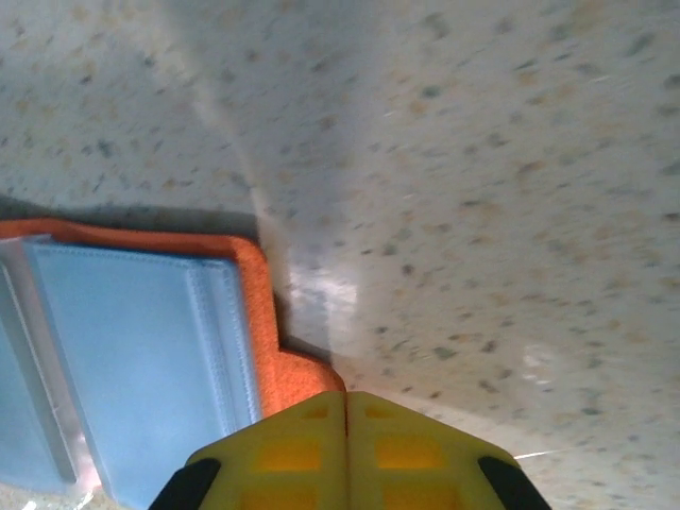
Input: Work out where to send the fingers, relative to themselves, to reach the card holder at column 150, row 329. No need to be exact.
Output: About 2 inches left, 0 inches up and 1 inch forward.
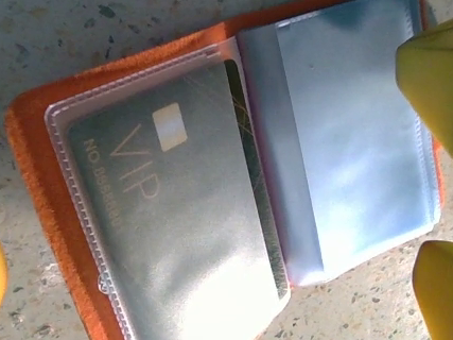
Input: Work out where to send the fingers, relative to themselves, to reach the dark grey VIP credit card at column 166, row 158. No need to be exact.
Output: About 0 inches left, 0 inches up and 1 inch forward.
